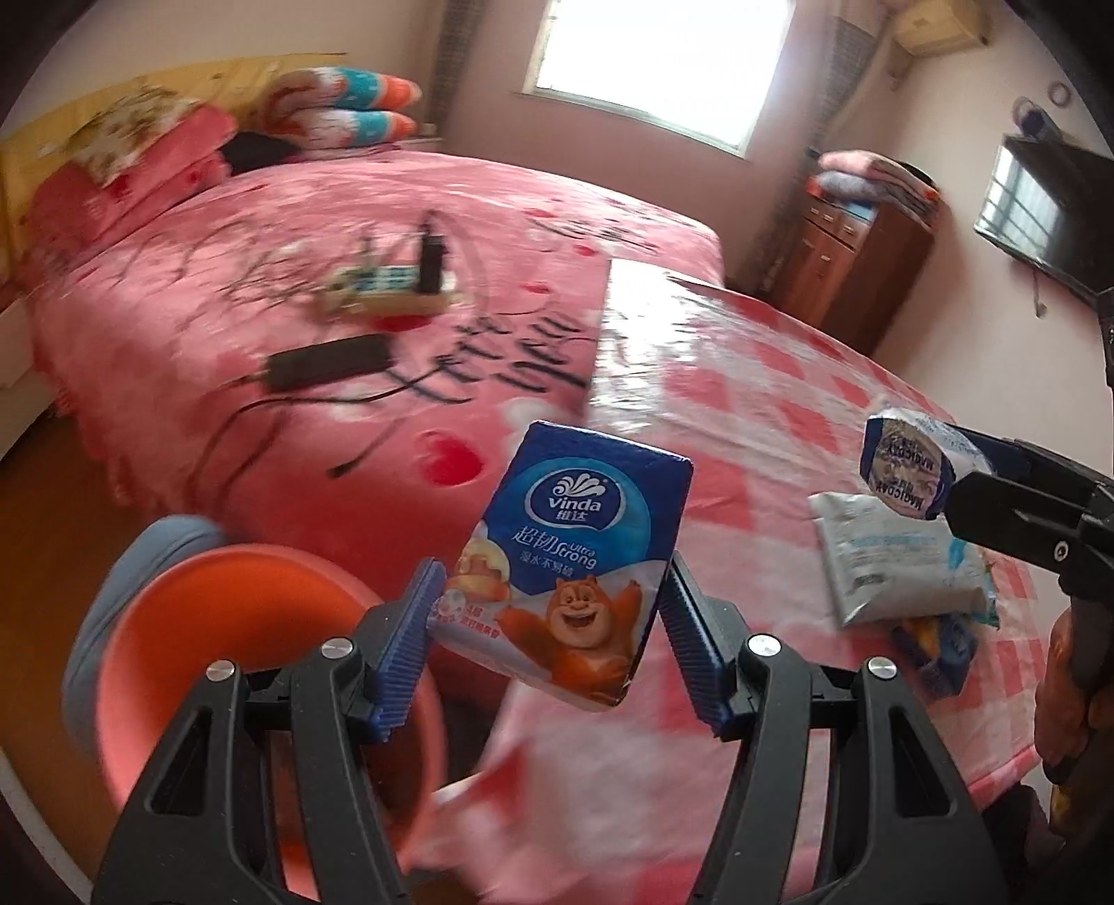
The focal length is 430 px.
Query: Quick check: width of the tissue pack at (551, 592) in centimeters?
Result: roughly 4.9 cm
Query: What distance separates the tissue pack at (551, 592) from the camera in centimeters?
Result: roughly 9.9 cm
